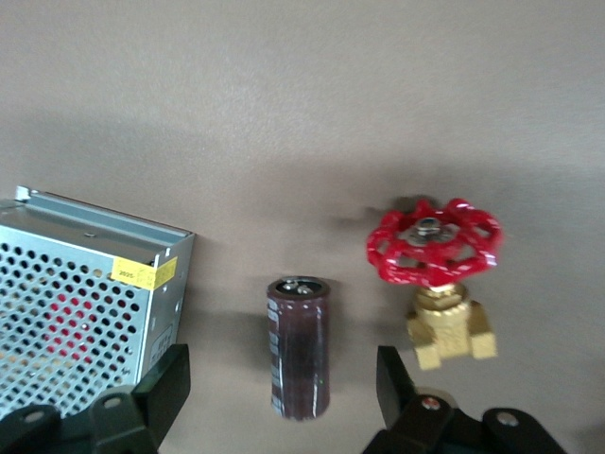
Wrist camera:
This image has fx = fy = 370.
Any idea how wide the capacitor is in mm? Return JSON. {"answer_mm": 28}
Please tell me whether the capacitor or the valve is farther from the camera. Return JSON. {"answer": "capacitor"}
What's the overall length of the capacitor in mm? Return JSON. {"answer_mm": 68}
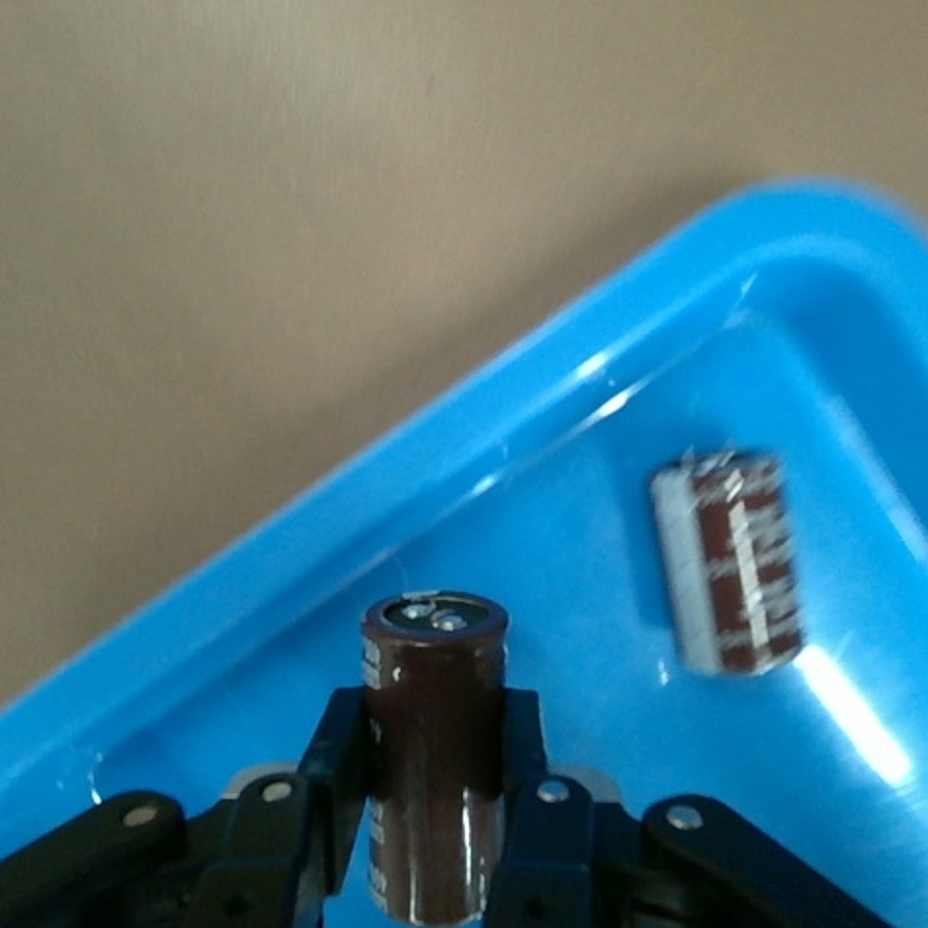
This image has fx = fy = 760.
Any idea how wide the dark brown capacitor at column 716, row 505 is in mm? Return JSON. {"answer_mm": 26}
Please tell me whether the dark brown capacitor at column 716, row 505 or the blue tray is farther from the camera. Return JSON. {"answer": "blue tray"}
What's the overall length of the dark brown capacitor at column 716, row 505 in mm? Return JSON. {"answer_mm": 48}
